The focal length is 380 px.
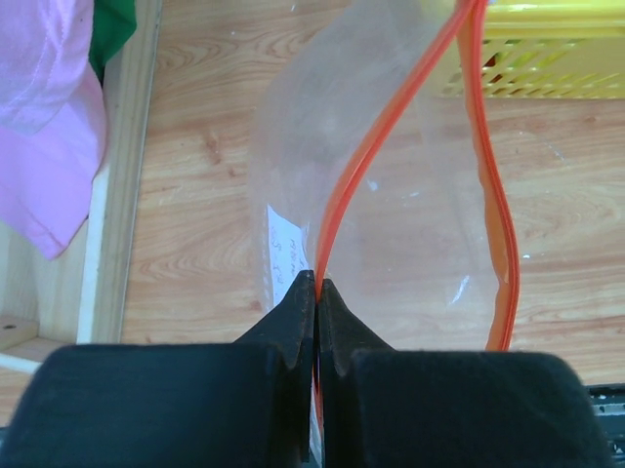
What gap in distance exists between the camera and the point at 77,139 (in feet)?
1.025

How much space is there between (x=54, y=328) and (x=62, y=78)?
1.145 feet

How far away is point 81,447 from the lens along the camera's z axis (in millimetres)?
29

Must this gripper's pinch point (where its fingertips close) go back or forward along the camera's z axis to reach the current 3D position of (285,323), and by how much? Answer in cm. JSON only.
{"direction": "back", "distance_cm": 5.5}

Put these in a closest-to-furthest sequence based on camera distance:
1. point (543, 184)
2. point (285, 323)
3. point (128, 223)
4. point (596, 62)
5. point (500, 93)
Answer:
1. point (285, 323)
2. point (596, 62)
3. point (500, 93)
4. point (543, 184)
5. point (128, 223)

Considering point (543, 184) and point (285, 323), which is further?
point (543, 184)

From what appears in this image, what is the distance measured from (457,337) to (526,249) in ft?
0.367

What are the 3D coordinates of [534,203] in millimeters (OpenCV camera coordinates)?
(211, -33, 369)

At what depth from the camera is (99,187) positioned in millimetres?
354

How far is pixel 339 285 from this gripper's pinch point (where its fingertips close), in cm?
24.9

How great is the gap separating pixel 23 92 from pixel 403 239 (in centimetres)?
31.3

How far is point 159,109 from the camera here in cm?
39.6

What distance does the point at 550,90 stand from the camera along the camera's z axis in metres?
0.314

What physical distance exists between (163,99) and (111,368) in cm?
41.8

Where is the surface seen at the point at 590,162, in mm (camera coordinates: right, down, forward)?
(260, -72, 360)

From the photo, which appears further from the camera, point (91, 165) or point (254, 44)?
point (254, 44)

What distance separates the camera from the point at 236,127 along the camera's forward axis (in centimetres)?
39.0

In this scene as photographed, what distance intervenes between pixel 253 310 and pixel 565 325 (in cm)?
31.8

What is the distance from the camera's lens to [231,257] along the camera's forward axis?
404 millimetres

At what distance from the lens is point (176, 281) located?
1.353 feet

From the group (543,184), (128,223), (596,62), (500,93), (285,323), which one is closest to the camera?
(285,323)

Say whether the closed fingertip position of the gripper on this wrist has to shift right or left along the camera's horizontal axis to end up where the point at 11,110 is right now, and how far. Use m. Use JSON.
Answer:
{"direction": "left", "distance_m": 0.157}

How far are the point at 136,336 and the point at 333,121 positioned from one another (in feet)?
1.042

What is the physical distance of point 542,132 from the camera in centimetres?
36.2

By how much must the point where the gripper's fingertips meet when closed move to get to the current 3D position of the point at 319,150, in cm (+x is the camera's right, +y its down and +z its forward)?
(0.2, -10.5, 23.0)

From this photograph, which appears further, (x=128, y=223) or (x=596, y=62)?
(x=128, y=223)

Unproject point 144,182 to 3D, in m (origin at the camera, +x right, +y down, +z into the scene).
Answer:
(-0.186, -0.058, 0.405)
